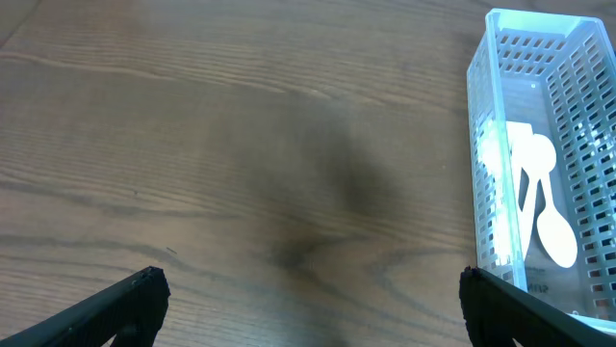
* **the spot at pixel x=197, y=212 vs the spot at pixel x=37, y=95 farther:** the spot at pixel x=37, y=95
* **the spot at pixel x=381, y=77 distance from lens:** 17.3 inches
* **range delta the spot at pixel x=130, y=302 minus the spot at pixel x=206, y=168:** -11.9 inches
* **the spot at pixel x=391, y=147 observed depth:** 15.3 inches
